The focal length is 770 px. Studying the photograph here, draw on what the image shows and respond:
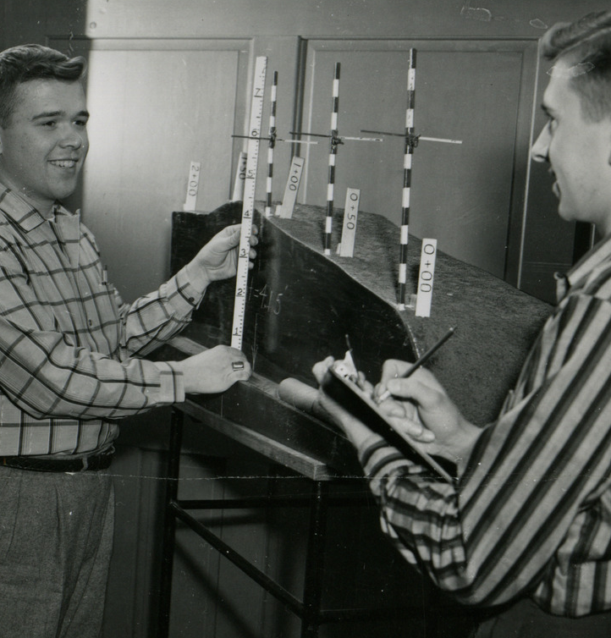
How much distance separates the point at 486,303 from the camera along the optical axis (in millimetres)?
1357

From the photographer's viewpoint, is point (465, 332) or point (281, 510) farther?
point (281, 510)

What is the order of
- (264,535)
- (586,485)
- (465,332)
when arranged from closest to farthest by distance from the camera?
(586,485), (465,332), (264,535)

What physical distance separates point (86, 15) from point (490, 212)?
0.88 m

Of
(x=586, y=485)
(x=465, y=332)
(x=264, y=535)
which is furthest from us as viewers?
(x=264, y=535)

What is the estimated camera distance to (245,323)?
1522mm

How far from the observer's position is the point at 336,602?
83.5 inches

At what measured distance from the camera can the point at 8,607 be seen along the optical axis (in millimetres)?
1521

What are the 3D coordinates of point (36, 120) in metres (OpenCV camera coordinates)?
(-0.52, -0.38, 1.48)

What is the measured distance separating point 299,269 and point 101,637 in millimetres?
926

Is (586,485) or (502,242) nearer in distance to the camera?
(586,485)

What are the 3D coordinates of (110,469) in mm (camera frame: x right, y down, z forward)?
(-415, 320, 1636)

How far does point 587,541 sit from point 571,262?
1.73ft

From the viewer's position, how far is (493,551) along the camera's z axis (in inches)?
38.4

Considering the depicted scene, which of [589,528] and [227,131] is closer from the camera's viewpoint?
[589,528]

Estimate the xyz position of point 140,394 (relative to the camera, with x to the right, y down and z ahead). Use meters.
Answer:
(-0.32, 0.15, 1.49)

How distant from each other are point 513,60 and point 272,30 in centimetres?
46

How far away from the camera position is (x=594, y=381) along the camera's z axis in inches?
37.7

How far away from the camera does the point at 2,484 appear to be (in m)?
1.52

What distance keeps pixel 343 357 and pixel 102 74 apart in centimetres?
73

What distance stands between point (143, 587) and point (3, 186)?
3.14ft

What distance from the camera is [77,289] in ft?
5.12

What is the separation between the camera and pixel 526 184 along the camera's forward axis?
1.41 meters
